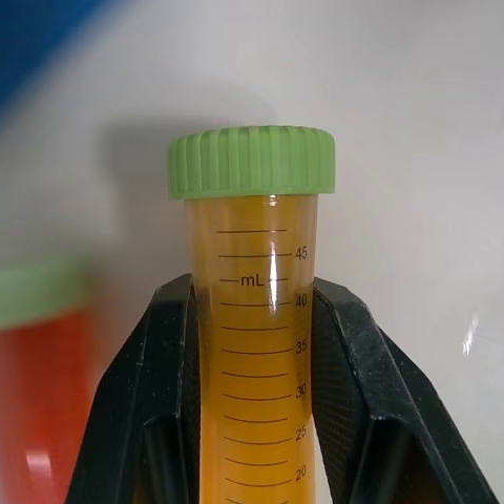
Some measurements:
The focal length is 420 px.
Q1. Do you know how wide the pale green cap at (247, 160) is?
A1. Approx. 1.2 cm

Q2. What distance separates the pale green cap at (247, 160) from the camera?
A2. Approx. 7.5 cm

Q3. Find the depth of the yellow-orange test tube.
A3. Approx. 7.6 cm

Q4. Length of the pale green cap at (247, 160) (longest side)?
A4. Approx. 3.3 cm

